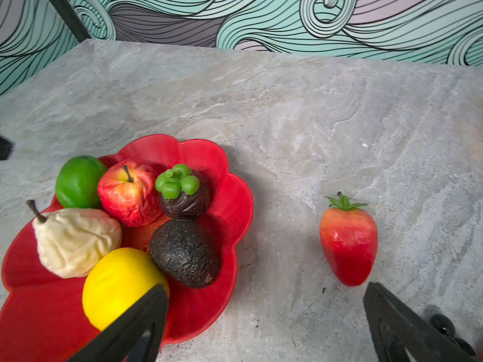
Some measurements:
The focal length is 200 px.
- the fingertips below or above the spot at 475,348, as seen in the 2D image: above
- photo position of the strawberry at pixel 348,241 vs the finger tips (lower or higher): higher
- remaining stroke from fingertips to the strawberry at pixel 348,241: 90 mm
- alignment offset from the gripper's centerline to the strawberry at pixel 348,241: 84 mm right, 54 mm down
